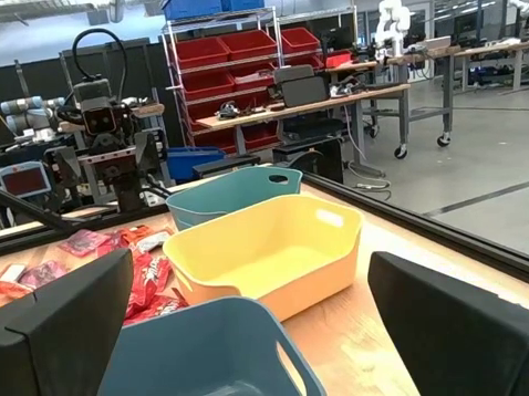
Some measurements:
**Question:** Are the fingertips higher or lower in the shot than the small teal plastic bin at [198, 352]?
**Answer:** Higher

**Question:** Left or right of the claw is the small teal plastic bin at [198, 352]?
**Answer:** Left

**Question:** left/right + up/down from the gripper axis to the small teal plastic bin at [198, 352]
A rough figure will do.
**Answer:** Left 23 mm, down 112 mm

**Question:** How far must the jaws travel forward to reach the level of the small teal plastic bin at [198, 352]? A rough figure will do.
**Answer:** Around 80 mm

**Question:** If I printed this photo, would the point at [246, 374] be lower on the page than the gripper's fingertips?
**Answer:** Yes

